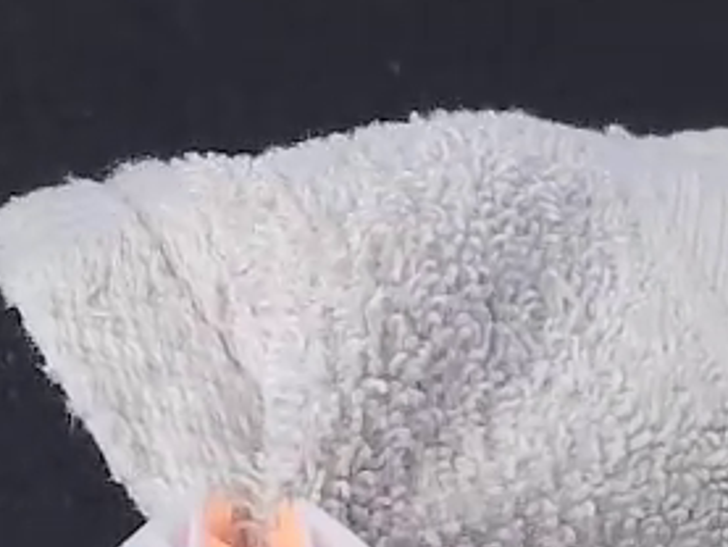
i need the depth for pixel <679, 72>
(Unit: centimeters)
26.7 cm
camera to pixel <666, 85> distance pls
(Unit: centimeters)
26.5 cm
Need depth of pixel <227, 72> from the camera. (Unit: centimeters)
24.8 cm
